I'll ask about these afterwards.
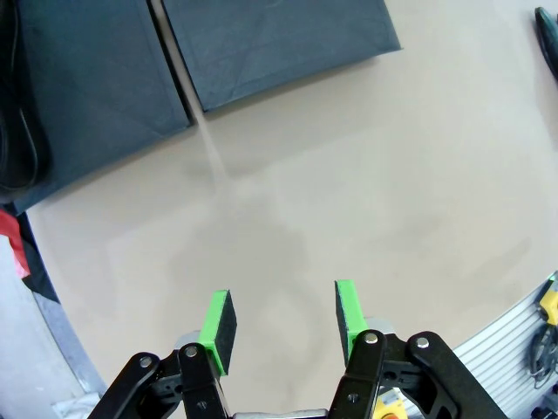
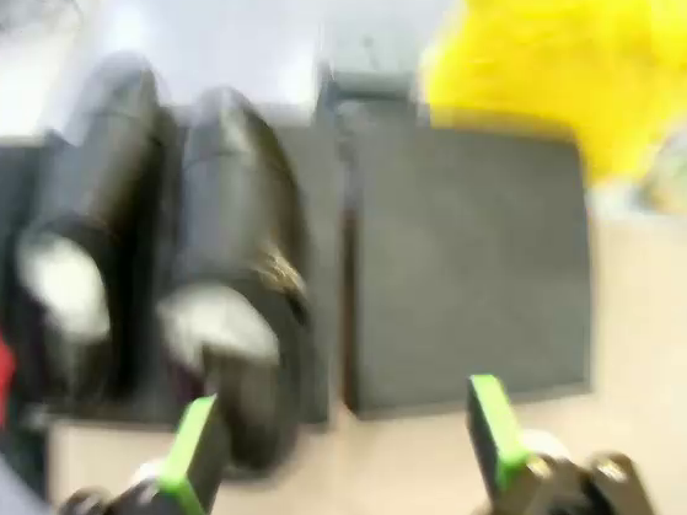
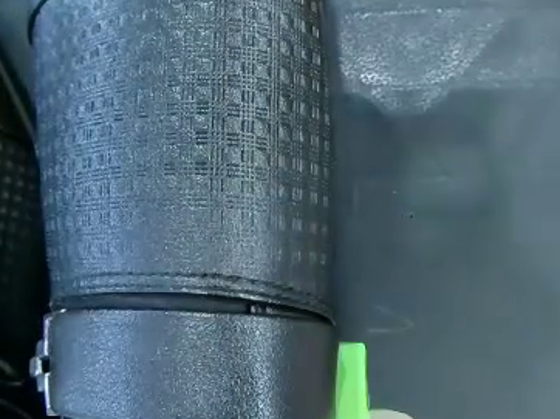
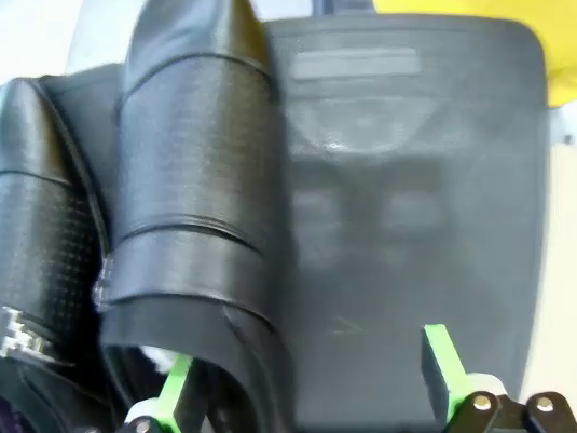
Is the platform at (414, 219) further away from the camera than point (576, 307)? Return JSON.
{"estimate": false}
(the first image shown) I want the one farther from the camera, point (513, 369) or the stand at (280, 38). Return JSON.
{"estimate": "point (513, 369)"}
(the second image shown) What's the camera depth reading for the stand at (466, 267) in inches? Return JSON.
{"estimate_in": 13.4}
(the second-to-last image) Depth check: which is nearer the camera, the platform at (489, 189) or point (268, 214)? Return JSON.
{"estimate": "point (268, 214)"}
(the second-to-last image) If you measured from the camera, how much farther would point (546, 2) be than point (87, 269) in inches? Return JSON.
{"estimate_in": 3.6}
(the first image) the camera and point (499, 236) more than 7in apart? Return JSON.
{"estimate": true}
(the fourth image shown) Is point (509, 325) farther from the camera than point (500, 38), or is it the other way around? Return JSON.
{"estimate": "point (509, 325)"}
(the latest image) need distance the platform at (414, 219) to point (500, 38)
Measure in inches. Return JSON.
{"estimate_in": 4.3}
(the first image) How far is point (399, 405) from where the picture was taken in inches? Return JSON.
{"estimate_in": 18.9}
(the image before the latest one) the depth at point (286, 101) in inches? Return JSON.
{"estimate_in": 4.1}
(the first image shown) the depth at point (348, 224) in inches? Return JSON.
{"estimate_in": 14.0}
